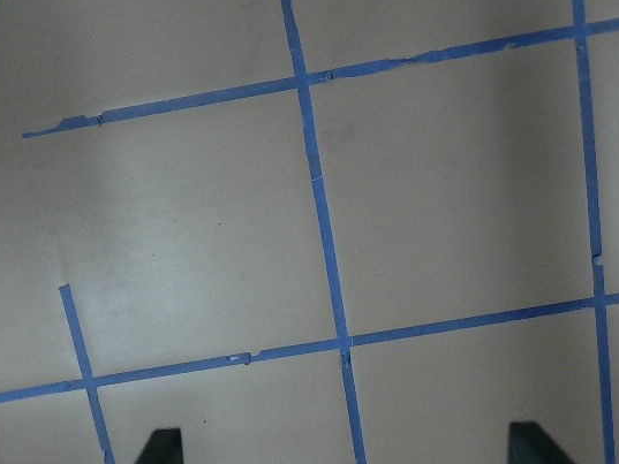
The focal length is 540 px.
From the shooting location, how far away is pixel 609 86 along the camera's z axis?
463 millimetres

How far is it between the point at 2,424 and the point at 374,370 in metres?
0.364

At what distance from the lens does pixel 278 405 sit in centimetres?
51.1

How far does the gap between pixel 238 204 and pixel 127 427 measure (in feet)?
0.805

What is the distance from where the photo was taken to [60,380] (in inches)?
19.85

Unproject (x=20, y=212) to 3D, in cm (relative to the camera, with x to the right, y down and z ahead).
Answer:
(-26.1, -1.8, 47.9)

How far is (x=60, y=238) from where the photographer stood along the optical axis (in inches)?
19.00

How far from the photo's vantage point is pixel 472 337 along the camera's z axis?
0.501m

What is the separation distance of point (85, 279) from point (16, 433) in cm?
17.5

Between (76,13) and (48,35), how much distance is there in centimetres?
3.1

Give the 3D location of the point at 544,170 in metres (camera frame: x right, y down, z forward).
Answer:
(0.207, -0.054, 0.476)

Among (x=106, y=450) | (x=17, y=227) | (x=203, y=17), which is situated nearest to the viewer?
(x=203, y=17)

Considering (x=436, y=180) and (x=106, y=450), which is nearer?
(x=436, y=180)

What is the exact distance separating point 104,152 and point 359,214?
232 millimetres

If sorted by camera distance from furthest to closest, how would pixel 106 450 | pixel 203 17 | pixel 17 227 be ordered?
pixel 106 450 > pixel 17 227 > pixel 203 17

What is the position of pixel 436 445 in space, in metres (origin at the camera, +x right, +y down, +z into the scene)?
(0.124, 0.208, 0.520)

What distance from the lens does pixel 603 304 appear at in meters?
0.497

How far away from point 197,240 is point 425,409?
0.887ft

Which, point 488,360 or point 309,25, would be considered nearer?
point 309,25

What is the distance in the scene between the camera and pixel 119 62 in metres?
0.458

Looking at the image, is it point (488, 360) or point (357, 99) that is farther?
point (488, 360)

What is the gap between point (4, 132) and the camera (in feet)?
1.533

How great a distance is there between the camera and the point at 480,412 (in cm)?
51.4
